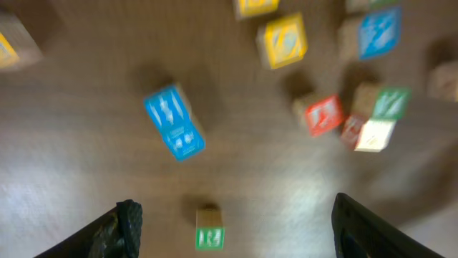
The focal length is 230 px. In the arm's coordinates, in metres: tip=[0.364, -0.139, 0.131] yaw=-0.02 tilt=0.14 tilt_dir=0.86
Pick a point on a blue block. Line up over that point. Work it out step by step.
Blue block: at (169, 113)
Spot straight below the gripper: (215, 115)
Offset right in the image ≈ -0.039 m
Offset up in the image ≈ 0.011 m
Image right, in the arm's axes = (cos(yaw), sin(yaw)) = (cos(-0.02), sin(-0.02)) = (1.000, -0.020)
Image up, in the arm's axes = (-sin(yaw), cos(yaw)) = (0.020, 1.000)
Move = offset right × image right + offset up × image up = -0.039 × (1.000, -0.020) + 0.011 × (0.020, 1.000) = (-0.039, 0.012) m
Target = tip + move = (0.364, -0.139) + (-0.039, 0.012) = (0.325, -0.127) m
Length of the move = √((-0.039)² + 0.012²) = 0.041 m
Already lined up (within 0.02 m)? 0.041 ≥ 0.02, so no
